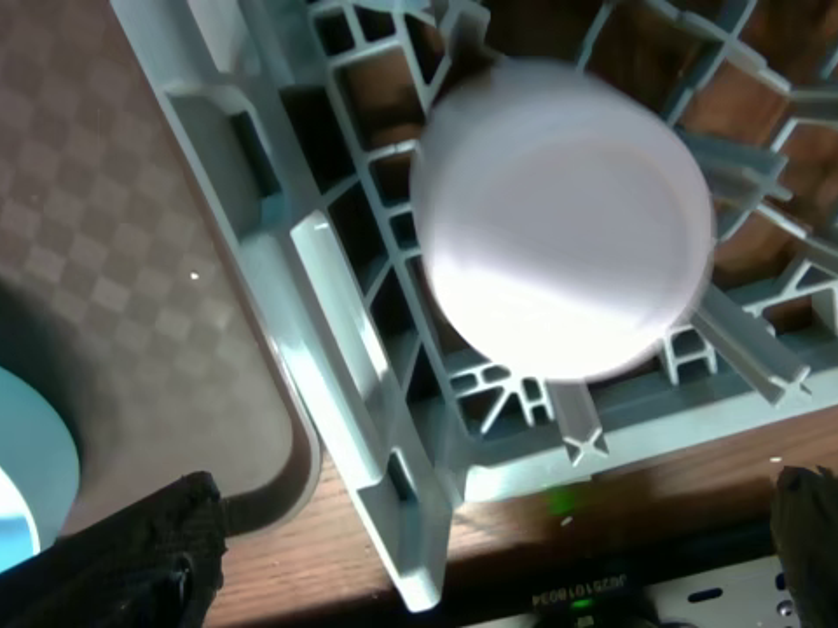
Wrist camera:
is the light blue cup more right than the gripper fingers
no
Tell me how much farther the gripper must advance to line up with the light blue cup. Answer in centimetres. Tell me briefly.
I'd say 9 cm.
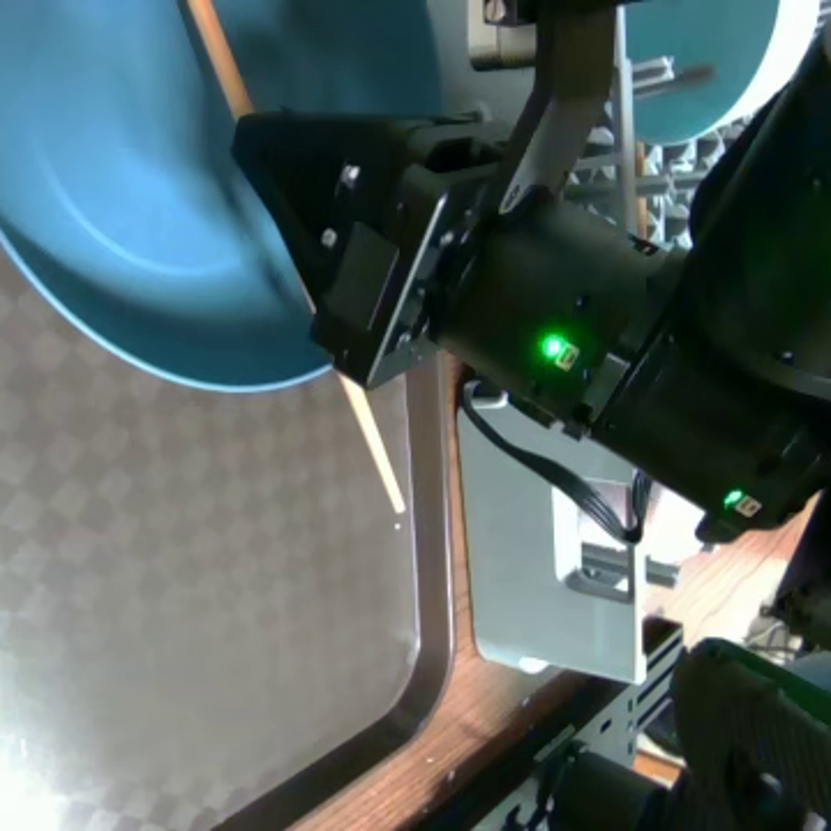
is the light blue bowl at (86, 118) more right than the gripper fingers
no
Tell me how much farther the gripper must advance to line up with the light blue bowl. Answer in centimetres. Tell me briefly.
I'd say 21 cm.
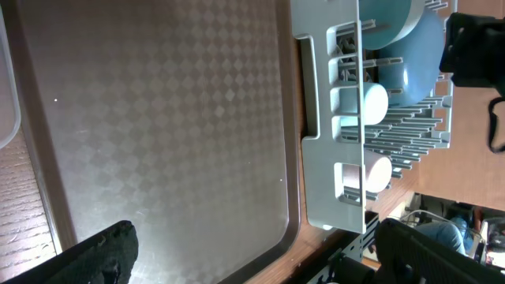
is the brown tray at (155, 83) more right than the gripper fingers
no
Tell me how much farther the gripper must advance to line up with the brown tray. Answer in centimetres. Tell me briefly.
I'd say 18 cm.
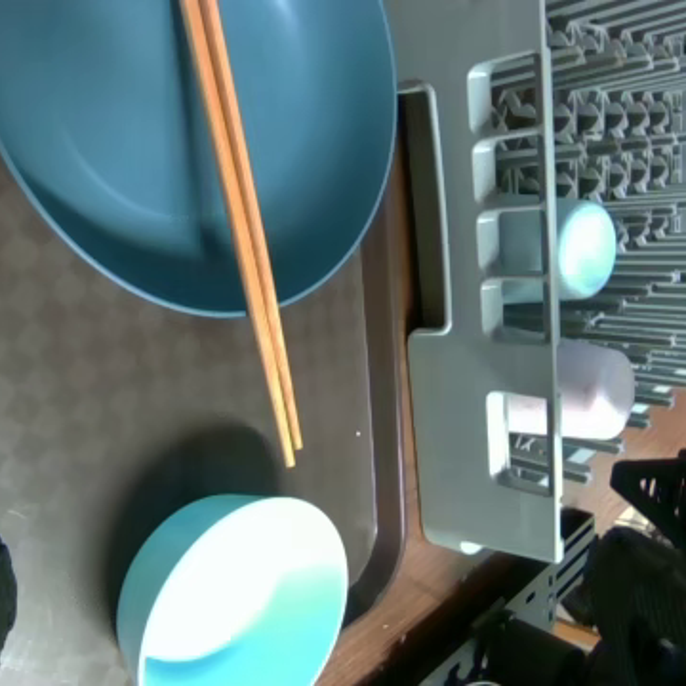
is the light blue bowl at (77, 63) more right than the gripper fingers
no
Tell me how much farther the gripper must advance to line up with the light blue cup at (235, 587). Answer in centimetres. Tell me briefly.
I'd say 17 cm.
